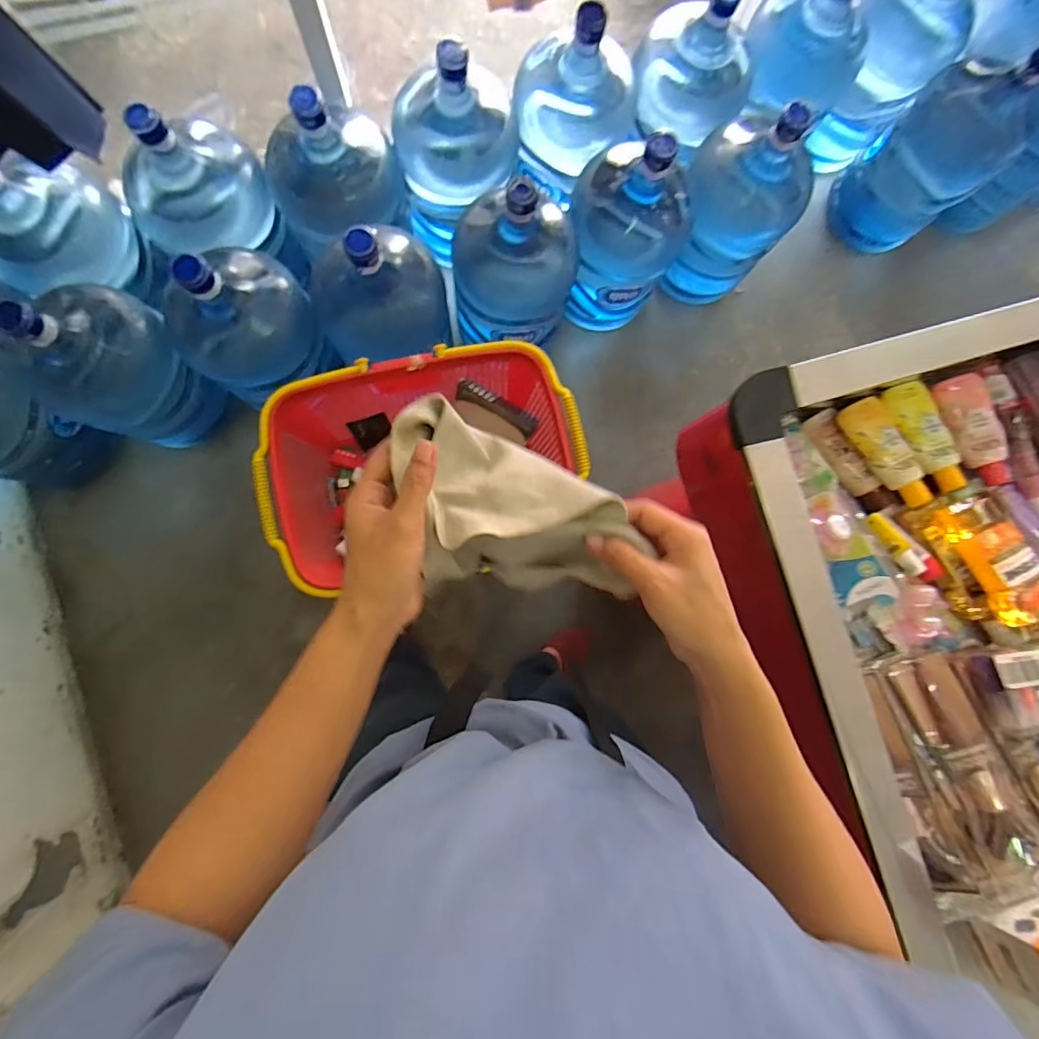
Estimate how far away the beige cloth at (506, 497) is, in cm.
40.0
